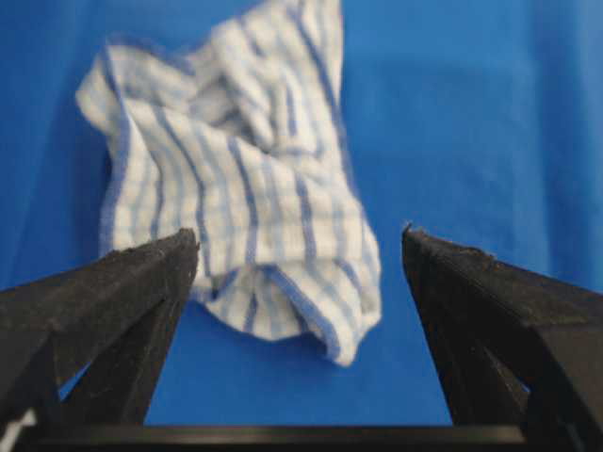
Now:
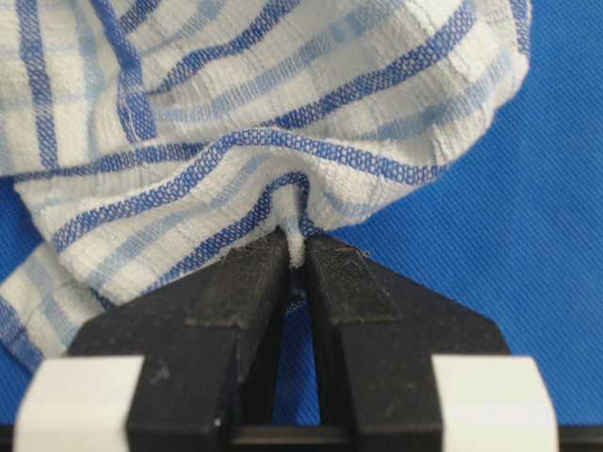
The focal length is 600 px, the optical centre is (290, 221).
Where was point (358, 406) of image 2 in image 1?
on the gripper
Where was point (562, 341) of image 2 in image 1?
out of view
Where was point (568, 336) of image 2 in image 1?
out of view
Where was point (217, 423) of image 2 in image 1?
on the gripper
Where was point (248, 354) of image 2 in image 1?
on the gripper
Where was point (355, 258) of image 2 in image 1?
on the gripper
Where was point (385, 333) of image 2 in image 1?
on the gripper
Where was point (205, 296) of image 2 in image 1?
on the gripper
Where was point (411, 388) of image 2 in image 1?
on the gripper
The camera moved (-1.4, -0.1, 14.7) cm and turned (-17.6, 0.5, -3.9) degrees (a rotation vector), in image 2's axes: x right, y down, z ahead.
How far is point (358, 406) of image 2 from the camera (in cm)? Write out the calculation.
In image 1: it moves with the camera, so can't triangulate
Estimated depth ≈ 7.1 cm
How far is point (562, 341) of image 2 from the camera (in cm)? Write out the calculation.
In image 1: out of view, so can't triangulate
Estimated depth ≈ 15.9 cm
